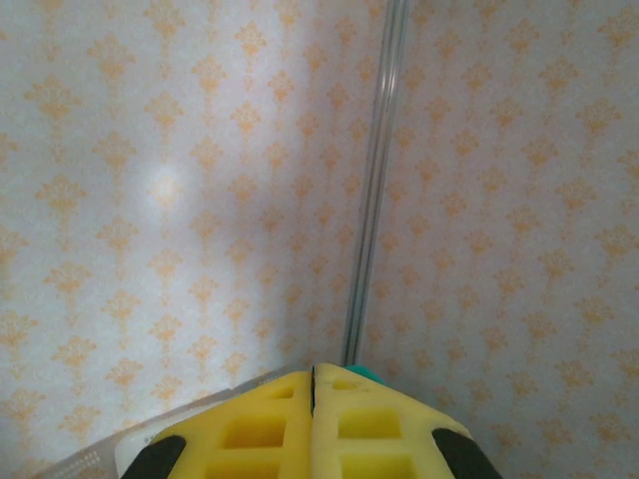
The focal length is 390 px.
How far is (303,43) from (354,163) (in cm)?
28.0

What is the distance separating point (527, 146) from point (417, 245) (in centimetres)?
30.0

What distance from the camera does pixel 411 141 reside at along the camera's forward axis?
2.817ft

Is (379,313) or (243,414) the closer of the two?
(243,414)

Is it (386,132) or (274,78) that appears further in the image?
(386,132)

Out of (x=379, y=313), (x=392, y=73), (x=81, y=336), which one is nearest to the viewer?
(x=81, y=336)

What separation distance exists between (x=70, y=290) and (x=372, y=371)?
734mm

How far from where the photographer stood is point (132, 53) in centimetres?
53.8

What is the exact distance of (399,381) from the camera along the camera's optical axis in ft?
3.171

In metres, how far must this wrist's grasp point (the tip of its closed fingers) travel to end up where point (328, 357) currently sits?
0.975

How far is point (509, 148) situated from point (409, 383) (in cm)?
57.9

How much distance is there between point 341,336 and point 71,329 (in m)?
0.648

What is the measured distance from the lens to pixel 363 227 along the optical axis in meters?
0.951

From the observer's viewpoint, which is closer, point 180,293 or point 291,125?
point 180,293

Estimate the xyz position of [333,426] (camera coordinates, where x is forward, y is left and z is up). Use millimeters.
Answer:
(66, -3, -32)

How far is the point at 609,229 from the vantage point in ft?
2.025

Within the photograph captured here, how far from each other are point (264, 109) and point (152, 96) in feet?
0.648

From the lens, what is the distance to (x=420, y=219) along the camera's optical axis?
34.18 inches

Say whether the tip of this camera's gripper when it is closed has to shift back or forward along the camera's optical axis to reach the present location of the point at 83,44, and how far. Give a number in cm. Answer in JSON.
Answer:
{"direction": "forward", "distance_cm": 40.6}

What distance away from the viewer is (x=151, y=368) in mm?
693

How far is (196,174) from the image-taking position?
650 mm

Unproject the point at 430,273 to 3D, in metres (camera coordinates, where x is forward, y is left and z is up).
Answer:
(0.866, -0.256, -0.074)

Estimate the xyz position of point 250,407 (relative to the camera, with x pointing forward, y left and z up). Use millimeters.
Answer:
(72, 12, -31)

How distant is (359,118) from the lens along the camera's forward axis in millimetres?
863

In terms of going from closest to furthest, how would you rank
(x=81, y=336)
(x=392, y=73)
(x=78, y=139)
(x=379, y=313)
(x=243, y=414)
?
(x=243, y=414) → (x=78, y=139) → (x=81, y=336) → (x=392, y=73) → (x=379, y=313)

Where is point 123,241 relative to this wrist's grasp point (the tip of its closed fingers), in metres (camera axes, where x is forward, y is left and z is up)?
(0.507, 0.295, 0.032)

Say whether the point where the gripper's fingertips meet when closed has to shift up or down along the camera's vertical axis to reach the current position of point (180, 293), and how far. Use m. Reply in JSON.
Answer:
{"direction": "down", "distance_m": 0.060}
